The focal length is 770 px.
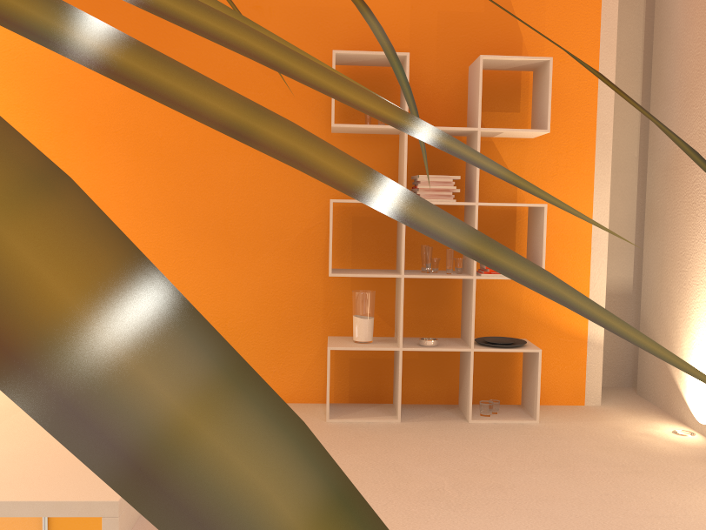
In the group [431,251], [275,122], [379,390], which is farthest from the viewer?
[379,390]

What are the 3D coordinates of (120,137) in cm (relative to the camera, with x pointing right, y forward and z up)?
(-134, 447, 73)

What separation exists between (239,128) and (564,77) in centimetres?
462

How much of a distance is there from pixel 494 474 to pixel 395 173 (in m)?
1.88

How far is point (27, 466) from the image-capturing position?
257 centimetres

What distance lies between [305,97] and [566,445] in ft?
7.86

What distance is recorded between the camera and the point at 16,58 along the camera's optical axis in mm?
4427

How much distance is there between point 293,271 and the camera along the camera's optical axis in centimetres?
456

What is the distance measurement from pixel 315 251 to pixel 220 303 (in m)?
0.64

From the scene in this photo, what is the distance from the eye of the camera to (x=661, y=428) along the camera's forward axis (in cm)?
419

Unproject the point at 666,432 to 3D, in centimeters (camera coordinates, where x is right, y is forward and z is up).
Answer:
(169, 411, -90)

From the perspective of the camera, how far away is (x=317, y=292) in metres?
4.57

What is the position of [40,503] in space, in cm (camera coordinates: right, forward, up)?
(-92, 229, -70)

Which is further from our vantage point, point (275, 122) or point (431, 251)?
point (431, 251)

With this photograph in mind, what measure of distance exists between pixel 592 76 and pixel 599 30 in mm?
265

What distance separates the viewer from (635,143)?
5.05 meters

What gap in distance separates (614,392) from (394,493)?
2380 millimetres

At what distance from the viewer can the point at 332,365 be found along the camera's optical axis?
4.61 meters

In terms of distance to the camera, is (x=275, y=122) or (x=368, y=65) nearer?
(x=275, y=122)

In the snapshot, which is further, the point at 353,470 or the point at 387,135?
the point at 387,135

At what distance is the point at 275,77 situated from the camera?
14.7 feet

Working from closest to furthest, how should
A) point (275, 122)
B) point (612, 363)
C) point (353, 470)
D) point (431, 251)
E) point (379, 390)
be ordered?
point (275, 122) < point (353, 470) < point (431, 251) < point (379, 390) < point (612, 363)

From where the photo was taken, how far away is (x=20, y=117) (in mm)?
4450
